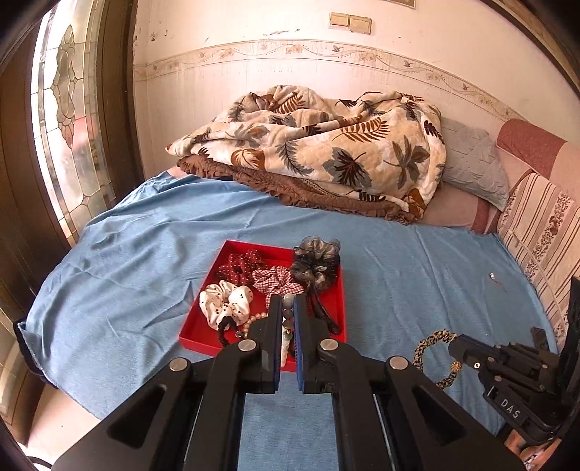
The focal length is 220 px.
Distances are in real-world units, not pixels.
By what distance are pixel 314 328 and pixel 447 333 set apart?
0.154 m

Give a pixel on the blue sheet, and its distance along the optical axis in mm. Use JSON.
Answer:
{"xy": [416, 261], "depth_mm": 493}

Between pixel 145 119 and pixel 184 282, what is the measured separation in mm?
1073

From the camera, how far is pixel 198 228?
521mm

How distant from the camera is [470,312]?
36.0 cm

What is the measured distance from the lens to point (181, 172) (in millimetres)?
772

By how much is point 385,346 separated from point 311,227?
34.9 centimetres

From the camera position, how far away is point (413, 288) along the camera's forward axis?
42.4 cm

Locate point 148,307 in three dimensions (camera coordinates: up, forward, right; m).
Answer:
(-0.115, 0.328, -0.248)

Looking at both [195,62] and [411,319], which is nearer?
[411,319]

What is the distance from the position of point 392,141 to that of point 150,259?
692 mm

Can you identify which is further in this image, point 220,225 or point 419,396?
point 220,225

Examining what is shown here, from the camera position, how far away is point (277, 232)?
0.542 metres

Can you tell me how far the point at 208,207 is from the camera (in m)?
0.596

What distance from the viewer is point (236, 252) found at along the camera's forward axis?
458mm

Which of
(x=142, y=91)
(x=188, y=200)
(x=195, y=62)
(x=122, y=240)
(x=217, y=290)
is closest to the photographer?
(x=217, y=290)

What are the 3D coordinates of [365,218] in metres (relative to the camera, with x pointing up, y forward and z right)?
(0.072, 0.639, 0.231)

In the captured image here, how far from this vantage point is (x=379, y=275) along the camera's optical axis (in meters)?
0.451
